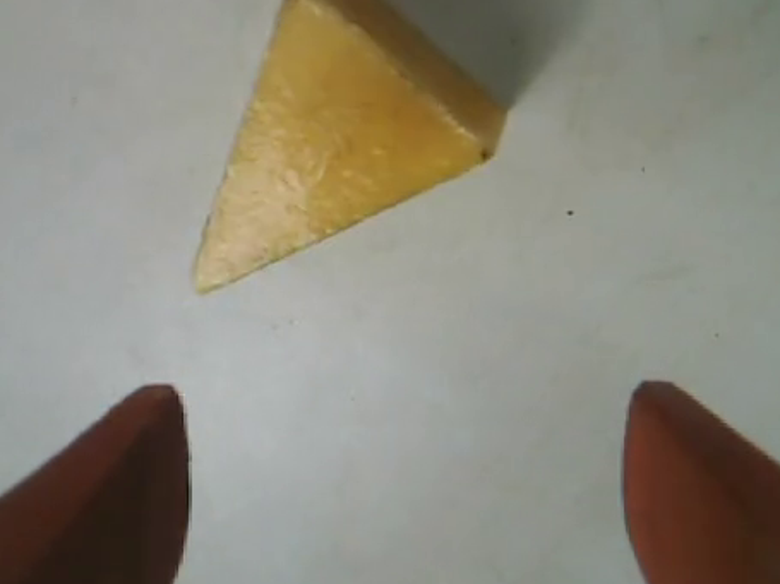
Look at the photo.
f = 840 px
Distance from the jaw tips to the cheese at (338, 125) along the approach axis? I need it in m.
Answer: About 0.053 metres along the axis.
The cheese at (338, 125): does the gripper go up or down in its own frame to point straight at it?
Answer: Move the gripper up.
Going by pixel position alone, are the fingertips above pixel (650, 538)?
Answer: Yes.
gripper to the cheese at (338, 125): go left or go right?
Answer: It's left for the cheese at (338, 125).
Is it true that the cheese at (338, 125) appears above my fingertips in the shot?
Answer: Yes.
